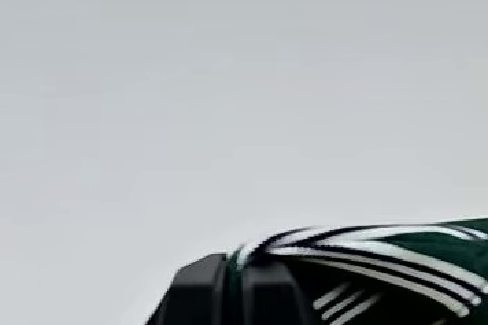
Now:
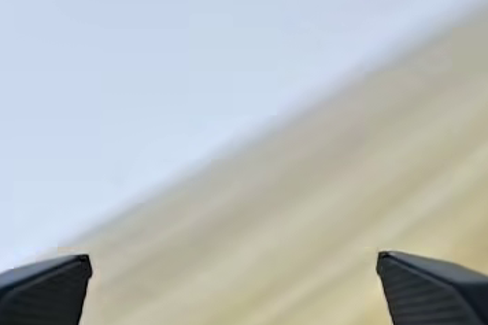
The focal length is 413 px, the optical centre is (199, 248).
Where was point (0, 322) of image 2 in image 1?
on the gripper
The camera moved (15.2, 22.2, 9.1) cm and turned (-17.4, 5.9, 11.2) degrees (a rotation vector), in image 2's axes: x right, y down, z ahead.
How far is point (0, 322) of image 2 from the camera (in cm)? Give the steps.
Same point in image 1: it moves with the camera, so can't triangulate
Depth by eye: about 6.4 cm
